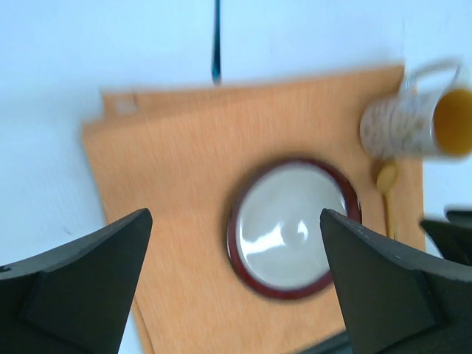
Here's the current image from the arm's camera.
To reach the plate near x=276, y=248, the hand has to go right.
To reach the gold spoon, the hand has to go right.
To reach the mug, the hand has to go right.
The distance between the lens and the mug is 33.7cm.
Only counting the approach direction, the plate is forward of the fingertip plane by 9.6cm.
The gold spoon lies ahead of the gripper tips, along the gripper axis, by 20.1cm.
